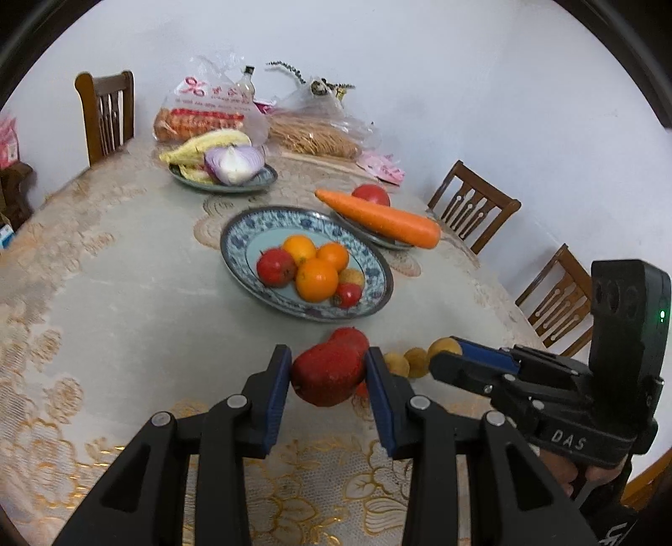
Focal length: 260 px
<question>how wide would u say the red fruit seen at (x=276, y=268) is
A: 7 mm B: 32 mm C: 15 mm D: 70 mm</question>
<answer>B</answer>
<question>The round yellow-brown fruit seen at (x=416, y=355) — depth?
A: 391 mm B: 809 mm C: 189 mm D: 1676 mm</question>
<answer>C</answer>
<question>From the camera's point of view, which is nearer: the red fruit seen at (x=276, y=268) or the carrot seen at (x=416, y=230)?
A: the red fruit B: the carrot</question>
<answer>A</answer>
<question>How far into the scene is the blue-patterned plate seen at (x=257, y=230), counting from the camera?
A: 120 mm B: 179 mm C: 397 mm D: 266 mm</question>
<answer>D</answer>
